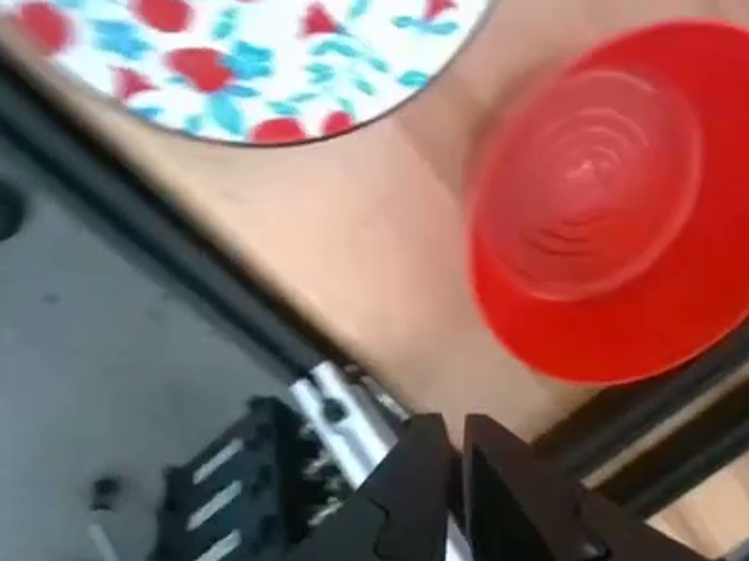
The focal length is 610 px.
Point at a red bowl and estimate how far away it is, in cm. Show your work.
Pixel: (635, 197)
Edges: (555, 76), (733, 326)
Size in the image = sqrt((733 - 555)**2 + (326 - 76)**2) = 307 px
Real size ~ 10.9 cm
Distance = focal length * real size / size in the image = 610 * 10.9 / 307 = 21.7 cm
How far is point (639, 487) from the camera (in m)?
0.305
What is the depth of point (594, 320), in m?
0.233
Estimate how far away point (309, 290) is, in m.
0.239
